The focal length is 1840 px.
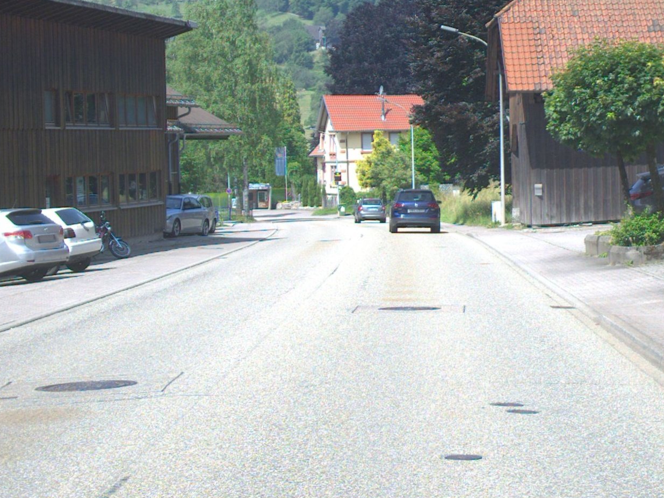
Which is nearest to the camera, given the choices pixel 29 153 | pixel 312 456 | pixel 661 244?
pixel 312 456

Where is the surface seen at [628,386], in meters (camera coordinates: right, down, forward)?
(2.34, 1.08, 14.47)

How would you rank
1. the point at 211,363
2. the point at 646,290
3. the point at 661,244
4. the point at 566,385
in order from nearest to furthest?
the point at 566,385 → the point at 211,363 → the point at 646,290 → the point at 661,244

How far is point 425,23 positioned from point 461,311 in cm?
5465

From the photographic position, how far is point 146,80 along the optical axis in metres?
57.7

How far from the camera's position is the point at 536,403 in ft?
43.5

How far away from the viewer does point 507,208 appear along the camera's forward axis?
6934 centimetres

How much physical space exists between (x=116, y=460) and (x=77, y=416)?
2.45m

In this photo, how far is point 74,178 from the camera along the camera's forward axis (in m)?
52.1

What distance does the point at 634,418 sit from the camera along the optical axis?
41.0 feet

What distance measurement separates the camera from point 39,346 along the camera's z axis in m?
19.6

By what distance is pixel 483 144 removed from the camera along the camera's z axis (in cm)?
7600

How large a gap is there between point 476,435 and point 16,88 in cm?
3792

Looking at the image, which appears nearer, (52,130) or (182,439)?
(182,439)

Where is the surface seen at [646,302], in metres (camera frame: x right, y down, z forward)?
(4.05, 0.69, 23.64)

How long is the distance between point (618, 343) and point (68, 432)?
7.84 meters

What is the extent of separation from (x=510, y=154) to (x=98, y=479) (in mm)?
65369

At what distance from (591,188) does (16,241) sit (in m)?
29.3

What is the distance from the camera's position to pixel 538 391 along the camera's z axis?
46.2ft

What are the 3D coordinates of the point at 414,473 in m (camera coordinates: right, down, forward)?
(0.45, 1.22, 10.09)

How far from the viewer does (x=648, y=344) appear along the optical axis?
57.9 feet

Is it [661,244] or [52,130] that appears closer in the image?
[661,244]

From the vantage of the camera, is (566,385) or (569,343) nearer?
(566,385)
